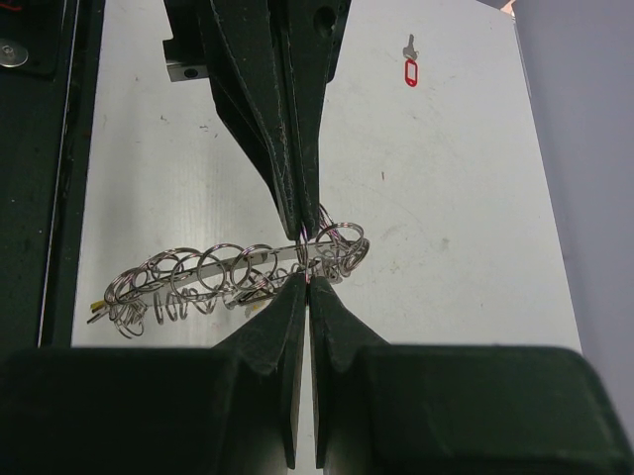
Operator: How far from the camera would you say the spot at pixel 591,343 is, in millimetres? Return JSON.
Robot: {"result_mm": 607}
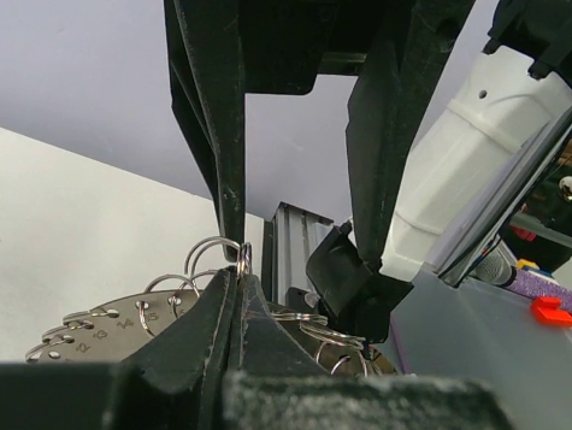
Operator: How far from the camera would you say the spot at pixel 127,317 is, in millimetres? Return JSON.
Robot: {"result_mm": 157}
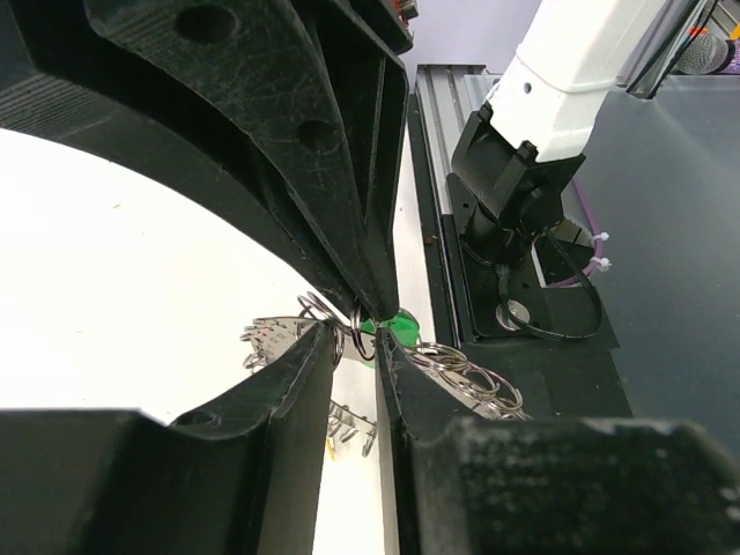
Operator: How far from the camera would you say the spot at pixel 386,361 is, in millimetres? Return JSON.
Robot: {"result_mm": 108}
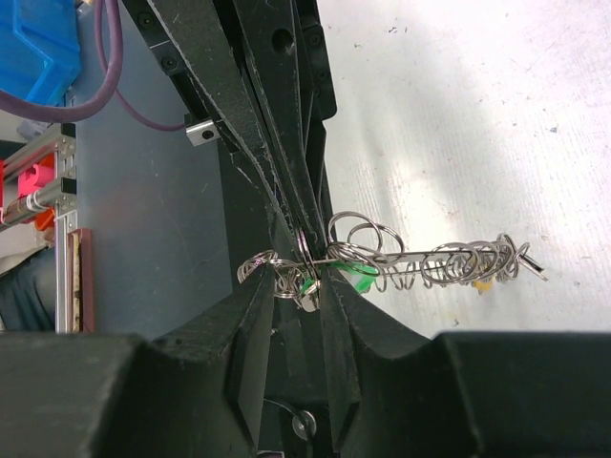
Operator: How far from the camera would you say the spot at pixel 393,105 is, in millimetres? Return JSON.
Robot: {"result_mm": 403}
